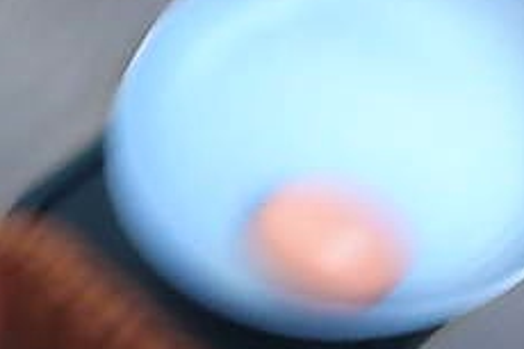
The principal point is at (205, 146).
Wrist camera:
**in camera coordinates (x forward, y left, z up), what is the position of the brownish-pink egg? use centimeters.**
38.6, -4.6, -3.7

